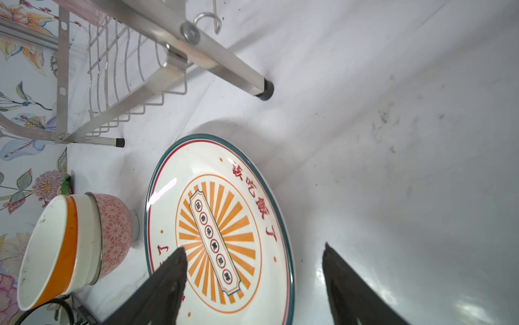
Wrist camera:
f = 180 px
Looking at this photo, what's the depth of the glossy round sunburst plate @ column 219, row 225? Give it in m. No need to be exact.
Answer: 0.18 metres
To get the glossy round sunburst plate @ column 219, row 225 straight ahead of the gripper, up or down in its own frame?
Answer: down
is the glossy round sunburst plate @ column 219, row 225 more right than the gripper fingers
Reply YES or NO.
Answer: NO
